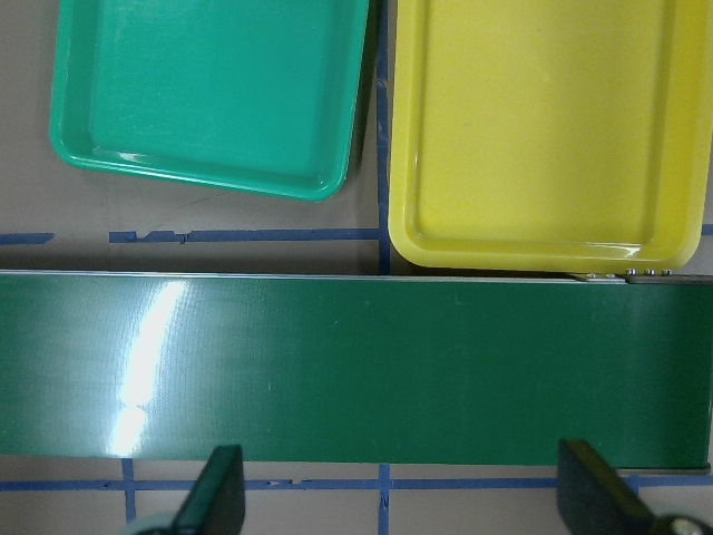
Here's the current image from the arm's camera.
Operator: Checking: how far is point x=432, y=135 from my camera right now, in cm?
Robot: 45.3 centimetres
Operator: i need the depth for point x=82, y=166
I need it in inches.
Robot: 17.2 inches
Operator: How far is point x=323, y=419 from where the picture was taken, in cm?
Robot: 41.1 centimetres
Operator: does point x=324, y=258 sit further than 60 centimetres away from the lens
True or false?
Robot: false
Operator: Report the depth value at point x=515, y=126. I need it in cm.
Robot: 45.2 centimetres
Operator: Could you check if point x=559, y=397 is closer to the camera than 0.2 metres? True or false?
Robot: false
